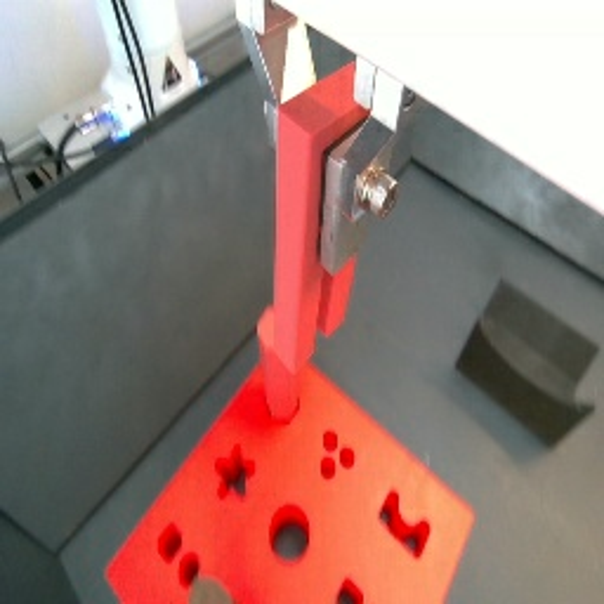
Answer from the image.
Could you estimate how far the dark fixture at column 532, row 359 is from the camera in metres? Format: JSON
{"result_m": 0.448}
Given the point at column 239, row 163 and the point at column 369, row 447, return the one farther from the camera. Format: JSON
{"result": "point at column 239, row 163"}
What's the straight distance from the board at column 366, row 484 over to the dark fixture at column 532, row 359 in metres? Format: JSON
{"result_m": 0.259}
If I'm looking through this camera, how far away is the board at column 366, row 484 in metres? Format: JSON
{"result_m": 0.340}
how far away is the point at column 57, row 107 from the camera in this shot
[metres] Format: JSON
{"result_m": 0.660}
Would you say the point at column 529, row 569 lies more than 0.8 m from where the camera is? Format: JSON
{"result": false}
How far is the point at column 300, row 107 from me, looking through this camera in metres? Format: JSON
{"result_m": 0.112}
